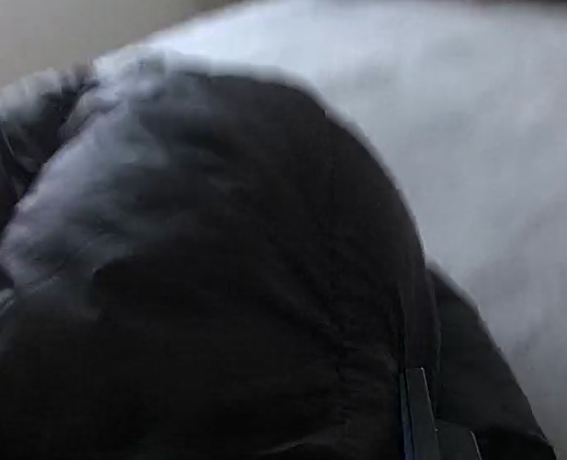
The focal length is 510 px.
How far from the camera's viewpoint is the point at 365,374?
0.10 meters

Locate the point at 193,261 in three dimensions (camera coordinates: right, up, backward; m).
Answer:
(-0.018, -0.006, -0.100)

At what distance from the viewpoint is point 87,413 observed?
8.8 cm

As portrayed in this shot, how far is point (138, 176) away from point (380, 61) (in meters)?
0.59

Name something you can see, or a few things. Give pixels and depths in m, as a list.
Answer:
- jacket (120, 269): 0.097 m

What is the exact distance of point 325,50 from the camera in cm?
73.1

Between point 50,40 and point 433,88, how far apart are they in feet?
5.81

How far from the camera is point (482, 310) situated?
26.8 cm

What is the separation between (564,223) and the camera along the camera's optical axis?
1.015ft

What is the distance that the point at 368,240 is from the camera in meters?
0.12

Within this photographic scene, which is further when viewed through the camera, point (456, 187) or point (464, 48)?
point (464, 48)

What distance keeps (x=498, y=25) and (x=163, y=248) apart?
2.597 ft

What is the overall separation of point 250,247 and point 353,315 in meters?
0.03

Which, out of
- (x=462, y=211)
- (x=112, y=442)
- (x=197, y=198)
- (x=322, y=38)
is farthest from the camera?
(x=322, y=38)

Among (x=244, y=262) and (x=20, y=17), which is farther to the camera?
(x=20, y=17)

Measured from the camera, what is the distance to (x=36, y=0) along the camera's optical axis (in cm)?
168.5

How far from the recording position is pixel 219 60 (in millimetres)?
806

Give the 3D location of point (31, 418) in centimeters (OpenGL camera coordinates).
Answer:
(-5.2, -3.6, -8.7)
